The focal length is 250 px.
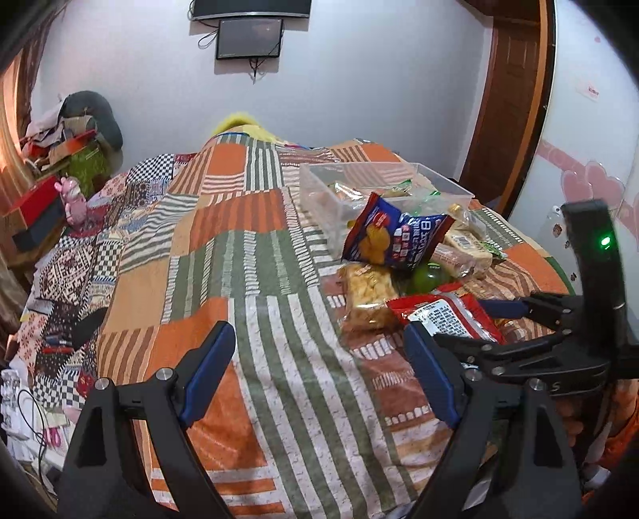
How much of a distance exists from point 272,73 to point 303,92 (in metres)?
0.255

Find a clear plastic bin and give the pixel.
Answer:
(383,179)

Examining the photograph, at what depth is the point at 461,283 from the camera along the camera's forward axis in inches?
9.24

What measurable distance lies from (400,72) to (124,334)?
2.107 metres

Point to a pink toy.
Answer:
(74,199)

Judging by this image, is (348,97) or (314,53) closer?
(314,53)

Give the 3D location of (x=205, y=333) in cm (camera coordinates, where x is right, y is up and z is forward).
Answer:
(-11.8, -7.7, 22.4)

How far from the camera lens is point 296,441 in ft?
0.521

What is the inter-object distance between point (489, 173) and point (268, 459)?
2.452m

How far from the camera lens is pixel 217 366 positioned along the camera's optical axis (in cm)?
8.8

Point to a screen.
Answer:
(250,38)

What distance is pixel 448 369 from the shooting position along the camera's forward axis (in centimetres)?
7.3

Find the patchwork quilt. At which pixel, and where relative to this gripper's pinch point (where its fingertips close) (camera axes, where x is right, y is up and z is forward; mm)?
(260,279), offset (-71, 9, 153)

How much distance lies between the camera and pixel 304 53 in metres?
1.179

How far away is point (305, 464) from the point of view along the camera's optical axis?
0.147 meters

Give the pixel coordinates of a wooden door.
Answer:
(507, 100)

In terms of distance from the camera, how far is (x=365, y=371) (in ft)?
0.606

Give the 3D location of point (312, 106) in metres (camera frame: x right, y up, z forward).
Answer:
(-0.053, 1.046, 1.466)

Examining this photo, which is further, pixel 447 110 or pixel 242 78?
pixel 447 110

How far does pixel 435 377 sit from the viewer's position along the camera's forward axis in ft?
0.243

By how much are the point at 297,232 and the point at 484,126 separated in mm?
2354

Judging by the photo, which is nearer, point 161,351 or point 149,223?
point 161,351
